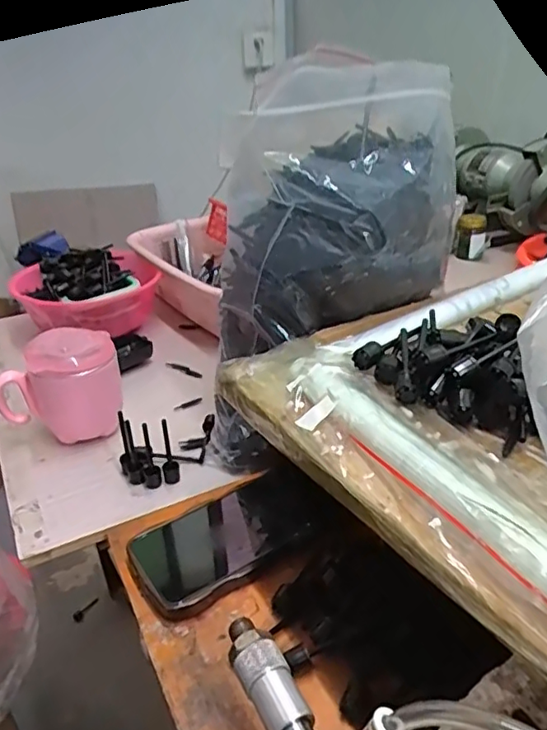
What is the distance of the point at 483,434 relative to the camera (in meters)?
0.315

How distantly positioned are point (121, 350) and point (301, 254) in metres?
0.321

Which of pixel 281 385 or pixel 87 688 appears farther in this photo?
pixel 87 688

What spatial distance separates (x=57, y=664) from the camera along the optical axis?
1.137m

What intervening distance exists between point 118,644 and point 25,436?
778 millimetres

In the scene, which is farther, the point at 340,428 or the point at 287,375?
the point at 287,375

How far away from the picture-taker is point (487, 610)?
0.225m

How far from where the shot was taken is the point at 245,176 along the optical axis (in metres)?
0.447

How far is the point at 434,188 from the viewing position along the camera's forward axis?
1.443 ft

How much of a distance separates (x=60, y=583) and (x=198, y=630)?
43.54 inches

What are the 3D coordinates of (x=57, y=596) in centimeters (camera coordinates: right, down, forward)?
(-47.1, 50.3, 124.8)

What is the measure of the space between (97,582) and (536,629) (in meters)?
1.227

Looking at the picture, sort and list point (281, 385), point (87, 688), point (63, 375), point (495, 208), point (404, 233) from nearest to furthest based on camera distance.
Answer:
1. point (281, 385)
2. point (404, 233)
3. point (63, 375)
4. point (495, 208)
5. point (87, 688)

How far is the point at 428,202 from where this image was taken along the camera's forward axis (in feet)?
1.431

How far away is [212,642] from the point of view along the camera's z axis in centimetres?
36.6

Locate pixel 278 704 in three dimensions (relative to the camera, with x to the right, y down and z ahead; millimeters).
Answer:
(2, 155, 261)

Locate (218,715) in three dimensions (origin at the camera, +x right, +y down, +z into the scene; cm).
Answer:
(-3.1, 19.9, 32.6)

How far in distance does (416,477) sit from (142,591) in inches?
9.00

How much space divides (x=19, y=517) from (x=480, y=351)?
38.3 cm

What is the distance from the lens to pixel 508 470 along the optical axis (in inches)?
11.31

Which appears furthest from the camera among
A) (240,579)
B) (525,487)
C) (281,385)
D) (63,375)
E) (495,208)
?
(495,208)

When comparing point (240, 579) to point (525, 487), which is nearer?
point (525, 487)

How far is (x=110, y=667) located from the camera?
113.3cm
